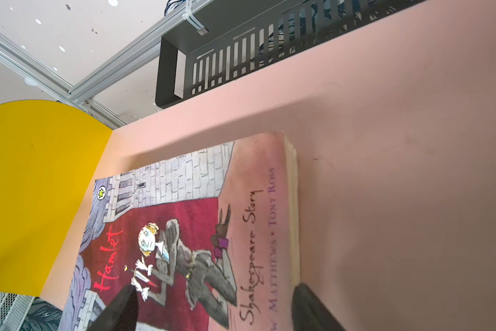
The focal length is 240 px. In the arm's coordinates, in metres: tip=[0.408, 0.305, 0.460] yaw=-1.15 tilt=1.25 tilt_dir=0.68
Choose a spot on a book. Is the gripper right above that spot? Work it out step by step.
Book: pixel (190, 231)
Spot straight below the gripper: (244, 305)
Offset right in the picture ≈ -0.030 m
Offset up in the picture ≈ 0.040 m
Picture right, in the arm's axes = (cos(yaw), sin(yaw)) = (cos(-1.15), sin(-1.15)) = (0.408, -0.913)
Picture up, in the arm's axes = (-sin(yaw), cos(yaw)) = (0.913, 0.408)
Move = offset right * picture right + offset up * picture up = -0.030 * (0.408, -0.913) + 0.040 * (0.913, 0.408) = (0.024, 0.044) m
Target = tip + move = (0.408, 0.305) + (0.024, 0.044) = (0.432, 0.349) m
Distance to move = sqrt(0.024^2 + 0.044^2) = 0.050 m
Lined up (within 0.02 m)? 0.050 >= 0.02, so no
